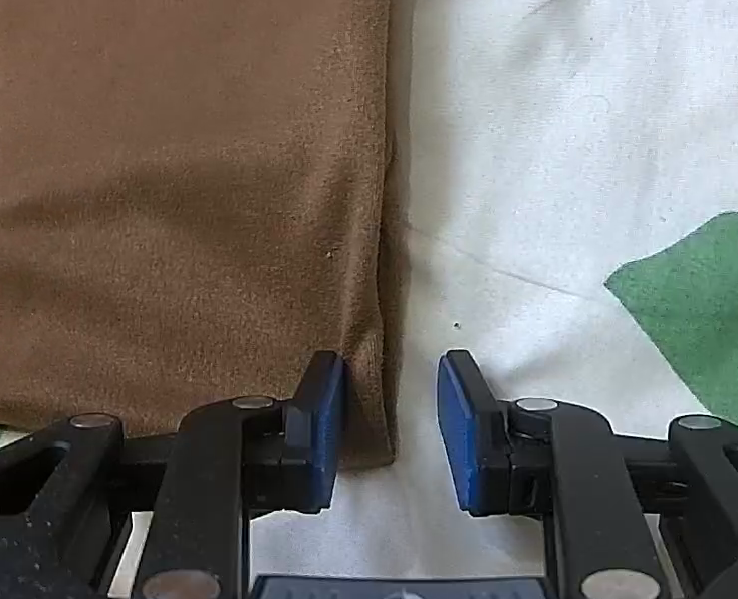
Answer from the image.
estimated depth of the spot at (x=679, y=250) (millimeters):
160
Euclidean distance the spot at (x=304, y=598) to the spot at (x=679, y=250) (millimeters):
131
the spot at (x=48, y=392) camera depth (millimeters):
173
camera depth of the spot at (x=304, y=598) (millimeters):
59
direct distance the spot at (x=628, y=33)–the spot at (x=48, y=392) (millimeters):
175
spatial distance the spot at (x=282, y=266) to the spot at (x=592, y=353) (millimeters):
71
